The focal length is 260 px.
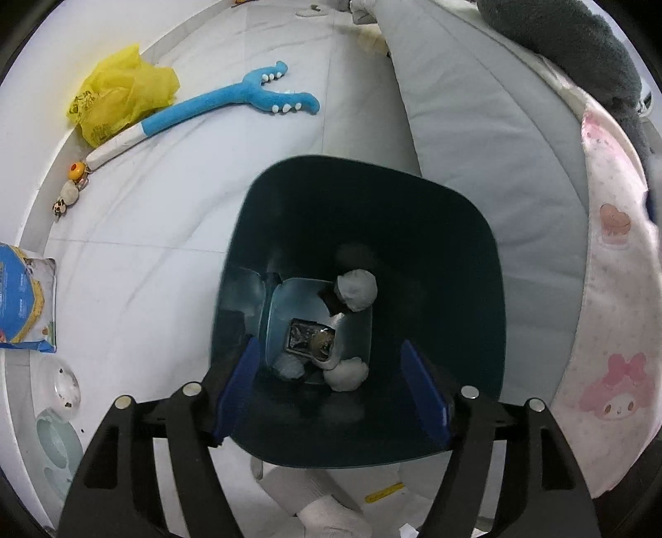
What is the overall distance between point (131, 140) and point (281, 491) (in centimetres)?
79.0

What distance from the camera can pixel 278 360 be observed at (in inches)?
14.79

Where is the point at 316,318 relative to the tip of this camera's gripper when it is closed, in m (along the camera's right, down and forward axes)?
(-0.022, 0.040, 0.293)

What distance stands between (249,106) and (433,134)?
0.488 metres

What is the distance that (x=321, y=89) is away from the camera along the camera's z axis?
611 mm

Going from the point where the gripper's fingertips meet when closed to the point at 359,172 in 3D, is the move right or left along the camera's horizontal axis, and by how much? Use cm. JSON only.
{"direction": "right", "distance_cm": 2.5}

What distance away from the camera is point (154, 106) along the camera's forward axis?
0.425 meters

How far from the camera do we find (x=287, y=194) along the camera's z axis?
0.203 meters

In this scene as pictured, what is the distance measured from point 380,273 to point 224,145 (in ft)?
1.442

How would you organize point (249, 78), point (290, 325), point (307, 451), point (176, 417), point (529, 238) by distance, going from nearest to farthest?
point (176, 417), point (307, 451), point (529, 238), point (290, 325), point (249, 78)

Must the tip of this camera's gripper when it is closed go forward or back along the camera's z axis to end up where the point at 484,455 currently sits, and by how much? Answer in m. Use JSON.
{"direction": "back", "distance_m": 0.085}

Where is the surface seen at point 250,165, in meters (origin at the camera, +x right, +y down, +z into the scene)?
(-0.167, -0.231, 0.487)

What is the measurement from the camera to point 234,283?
0.549 feet

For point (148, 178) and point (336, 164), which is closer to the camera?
point (336, 164)

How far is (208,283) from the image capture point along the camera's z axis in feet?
1.335

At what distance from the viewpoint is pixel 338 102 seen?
1.980ft

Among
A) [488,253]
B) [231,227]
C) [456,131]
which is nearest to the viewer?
[488,253]

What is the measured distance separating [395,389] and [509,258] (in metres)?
0.233

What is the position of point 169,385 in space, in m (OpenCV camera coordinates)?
(-0.275, 0.190, 0.344)

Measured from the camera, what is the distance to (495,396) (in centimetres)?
15.9

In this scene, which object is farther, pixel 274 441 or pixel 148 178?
pixel 148 178

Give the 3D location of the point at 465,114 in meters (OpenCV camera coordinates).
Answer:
(0.169, -0.199, 0.237)

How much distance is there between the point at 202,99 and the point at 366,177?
0.571 meters

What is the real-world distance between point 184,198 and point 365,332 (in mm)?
437

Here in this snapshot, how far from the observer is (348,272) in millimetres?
398

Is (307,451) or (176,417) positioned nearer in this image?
(176,417)

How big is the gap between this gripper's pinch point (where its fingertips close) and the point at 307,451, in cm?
8.8
